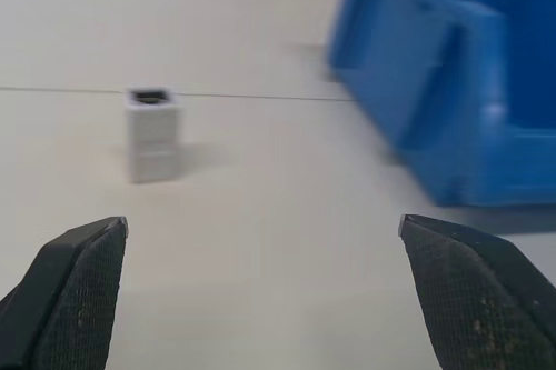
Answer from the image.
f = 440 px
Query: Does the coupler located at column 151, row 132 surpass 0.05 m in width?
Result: No.
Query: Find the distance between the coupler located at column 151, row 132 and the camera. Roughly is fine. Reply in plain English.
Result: In camera coordinates, the coupler located at column 151, row 132 has a depth of 17 cm.
